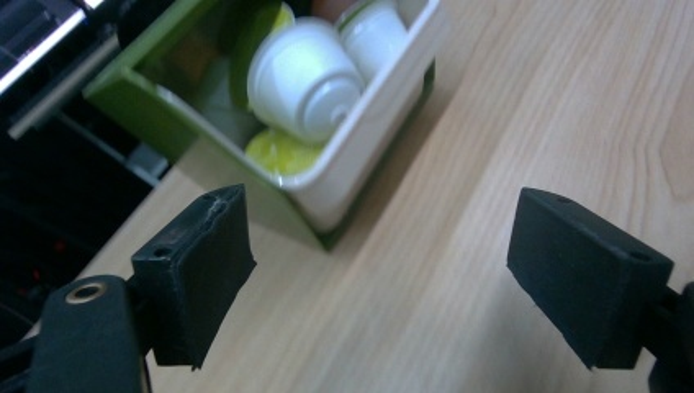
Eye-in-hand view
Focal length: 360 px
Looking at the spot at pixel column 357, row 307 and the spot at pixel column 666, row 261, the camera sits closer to the spot at pixel column 666, row 261.
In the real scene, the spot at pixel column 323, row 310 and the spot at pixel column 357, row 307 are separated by 0.8in, point to point.
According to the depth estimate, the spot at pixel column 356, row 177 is 6.2in from the camera.
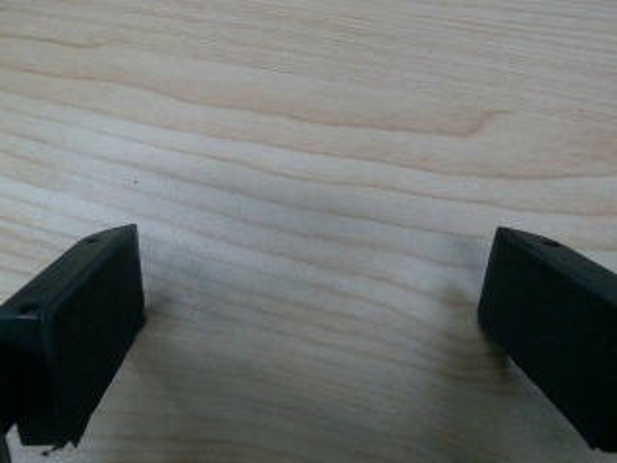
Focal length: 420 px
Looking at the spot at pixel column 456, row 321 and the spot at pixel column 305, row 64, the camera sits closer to the spot at pixel column 456, row 321.
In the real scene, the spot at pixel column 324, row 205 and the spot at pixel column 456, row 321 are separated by 1.7in, point to point.
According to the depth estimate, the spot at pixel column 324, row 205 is 4.5in from the camera.
